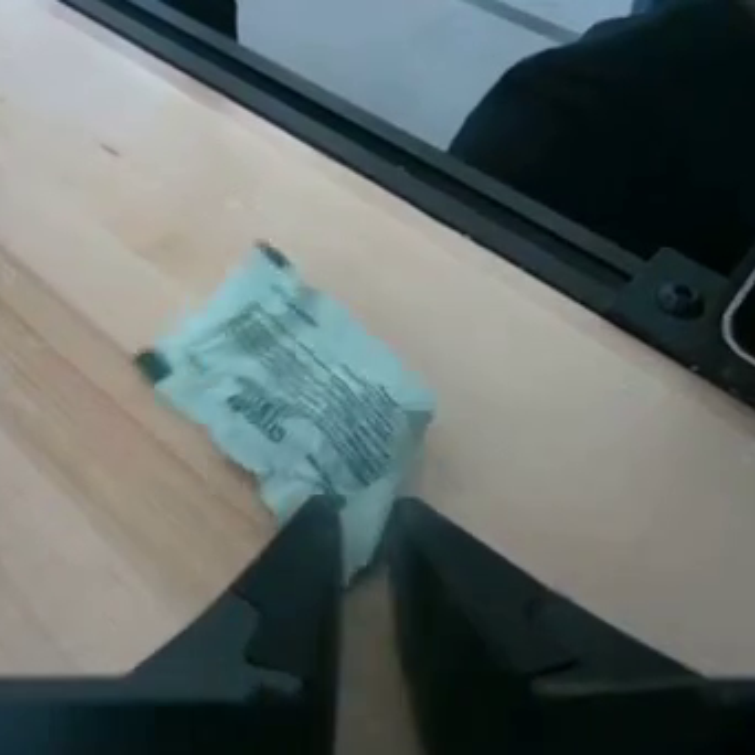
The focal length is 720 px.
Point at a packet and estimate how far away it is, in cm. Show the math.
Location: (301, 394)
Edges: (208, 303), (395, 497)
Span in the image = √((395 - 208)² + (497 - 303)²) = 269 px
True span ≈ 4.5 cm
Depth = focal length × true span / span in the image = 720 × 4.5 / 269 = 12.0 cm
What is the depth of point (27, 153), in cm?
16.8
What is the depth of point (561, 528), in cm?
11.2
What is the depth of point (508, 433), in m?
0.123
